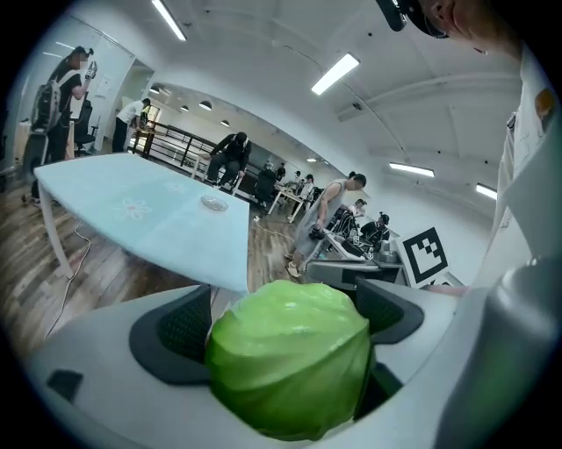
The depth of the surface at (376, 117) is 1.71 m.
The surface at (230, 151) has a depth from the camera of 2.27 m.
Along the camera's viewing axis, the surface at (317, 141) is 3.29 m out.
